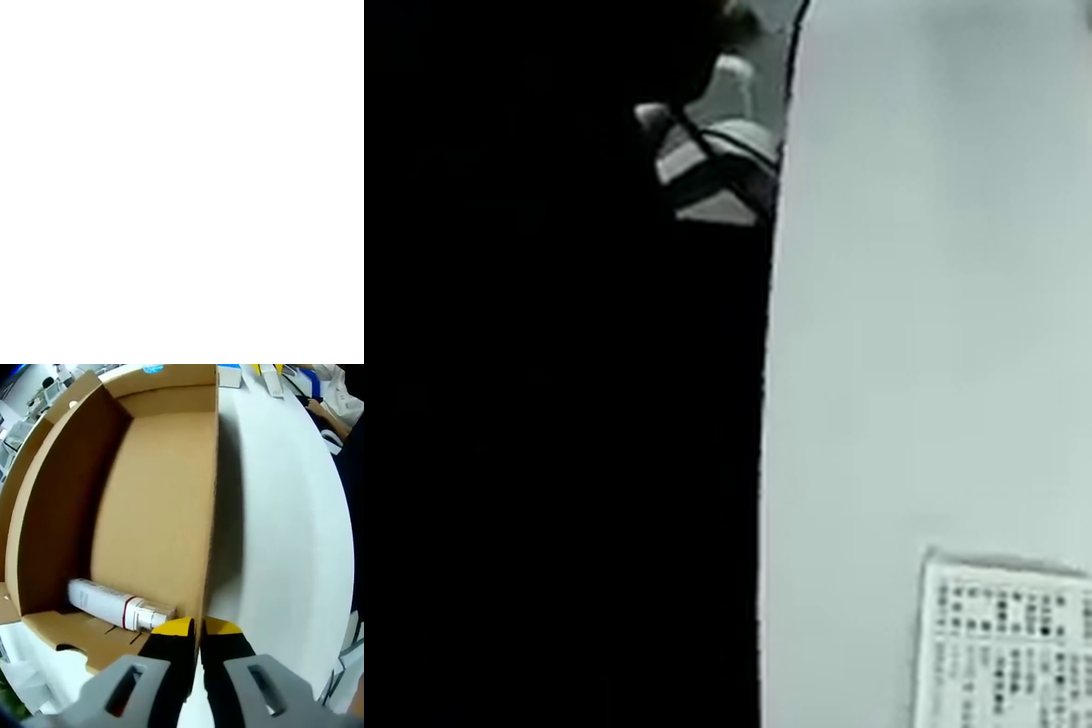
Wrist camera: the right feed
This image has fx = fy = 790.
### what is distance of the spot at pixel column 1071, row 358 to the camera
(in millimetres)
That's 209 mm.

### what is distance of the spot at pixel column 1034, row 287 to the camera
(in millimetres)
That's 236 mm.

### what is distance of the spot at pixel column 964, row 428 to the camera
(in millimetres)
That's 215 mm.

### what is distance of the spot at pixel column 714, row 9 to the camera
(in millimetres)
That's 454 mm.

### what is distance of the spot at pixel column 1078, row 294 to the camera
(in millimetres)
That's 224 mm.

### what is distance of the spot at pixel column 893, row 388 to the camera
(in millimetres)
That's 243 mm.

